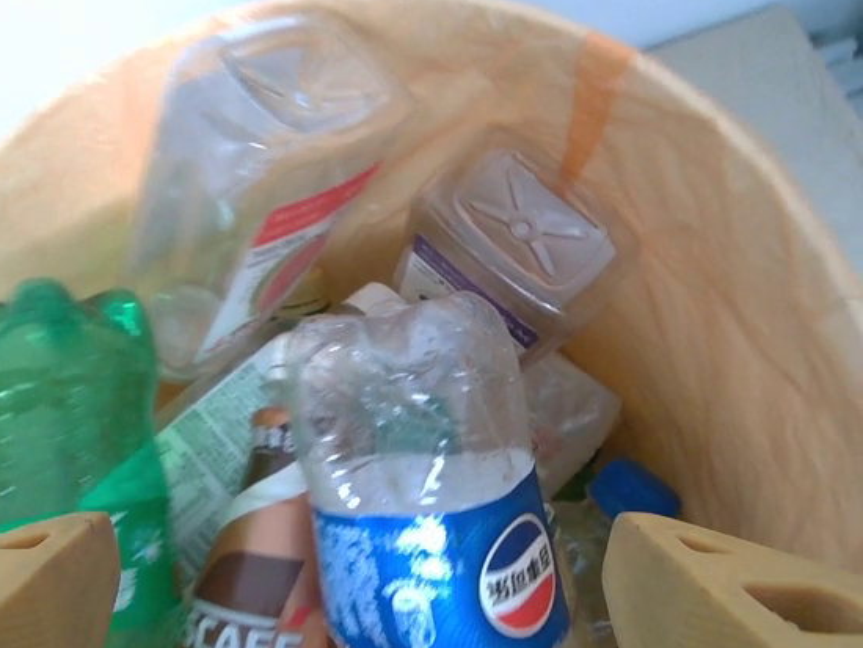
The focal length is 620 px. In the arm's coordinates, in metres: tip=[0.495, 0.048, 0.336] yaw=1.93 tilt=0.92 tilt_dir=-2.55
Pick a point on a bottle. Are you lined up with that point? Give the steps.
Bottle: pixel (49, 374)
Going straight down, the gripper lands at: (430, 557)
Offset right in the image ≈ -0.104 m
Offset up in the image ≈ 0.050 m
Image right, in the arm's axes = (cos(yaw), sin(yaw)) = (cos(1.93), sin(1.93)) = (-0.352, 0.936)
Image up, in the arm's axes = (-sin(yaw), cos(yaw)) = (-0.936, -0.352)
Move = offset right × image right + offset up × image up = -0.104 × (-0.352, 0.936) + 0.050 × (-0.936, -0.352) = (-0.010, -0.115) m
New position = tip + move = (0.495, 0.048) + (-0.010, -0.115) = (0.485, -0.067) m
Distance to move = √((-0.010)² + (-0.115)²) = 0.115 m
Lined up (within 0.02 m)? 0.115 ≥ 0.02, so no
